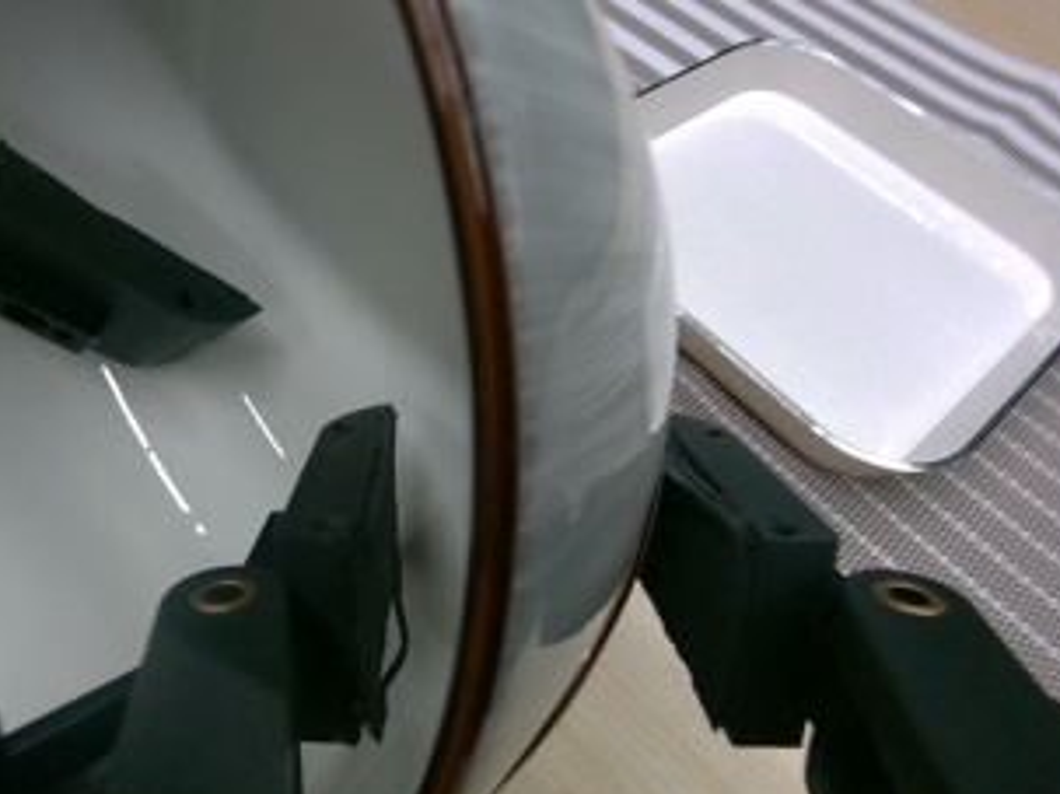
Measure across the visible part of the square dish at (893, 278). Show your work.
True size ~ 15.2 cm
Edges: (655, 89), (1013, 396)
Size in pixels = sqrt((1013 - 655)**2 + (396 - 89)**2) = 472 px
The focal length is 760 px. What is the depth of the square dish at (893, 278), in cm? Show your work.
Distance from the camera = focal length * true size / size in pixels = 760 * 15.2 / 472 = 24.5 cm
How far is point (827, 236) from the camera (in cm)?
26.0
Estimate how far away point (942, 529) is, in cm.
20.4
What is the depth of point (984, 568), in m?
0.199
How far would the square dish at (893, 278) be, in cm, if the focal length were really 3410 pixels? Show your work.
Distance from the camera = focal length * true size / size in pixels = 3410 * 15.2 / 472 = 109.8 cm
